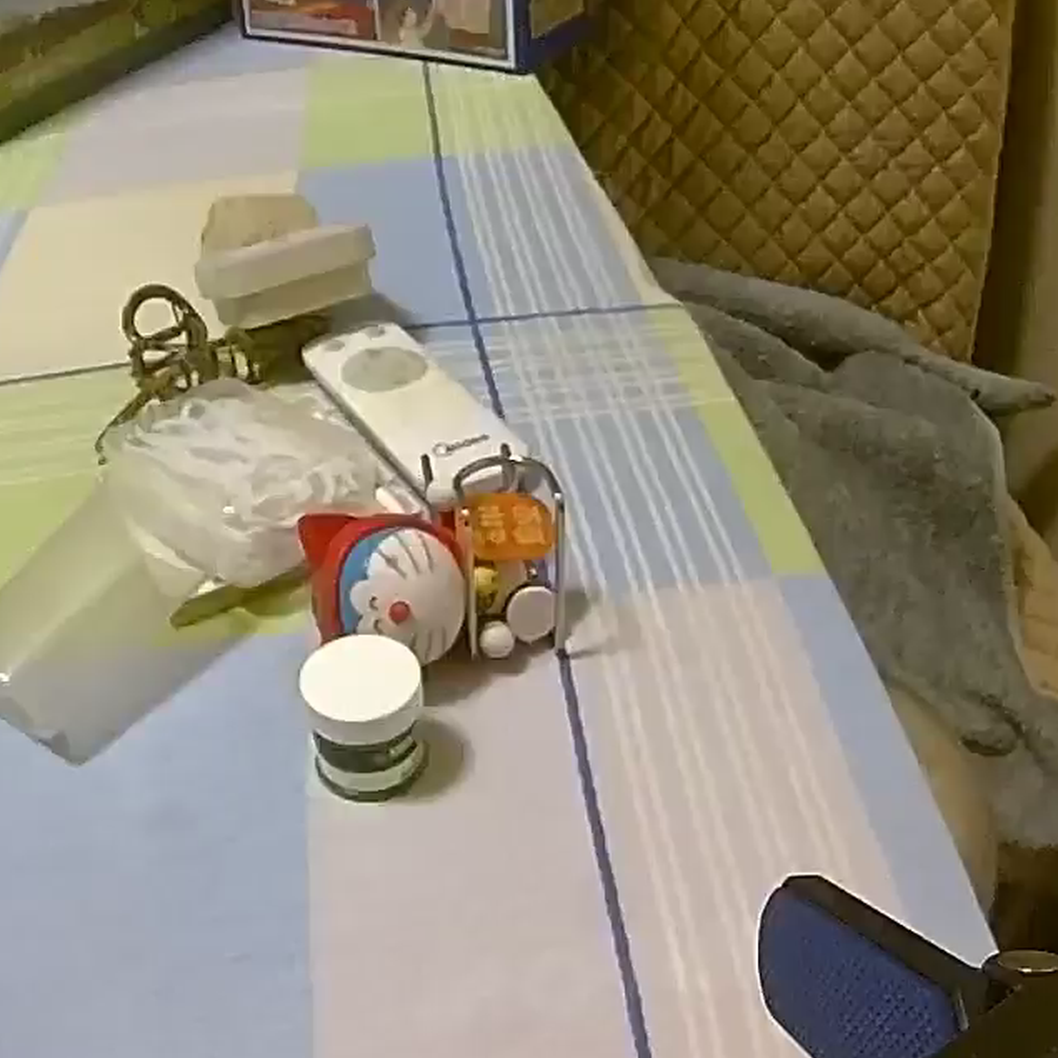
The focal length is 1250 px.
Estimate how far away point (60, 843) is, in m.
0.327
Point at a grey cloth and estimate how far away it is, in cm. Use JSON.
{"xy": [880, 437], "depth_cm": 78.4}
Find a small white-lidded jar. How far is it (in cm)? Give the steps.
Pixel: (362, 685)
Opposite edges: (359, 635), (363, 798)
Span in the image = sqrt((363 - 359)**2 + (798 - 635)**2) = 163 px
Actual span ~ 4.3 cm
Distance from the camera = focal length * actual span / span in the image = 1250 * 4.3 / 163 = 33.0 cm
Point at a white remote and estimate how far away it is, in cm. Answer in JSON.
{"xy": [380, 377], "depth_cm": 45.7}
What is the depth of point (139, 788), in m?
0.341
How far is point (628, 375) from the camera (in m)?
0.471
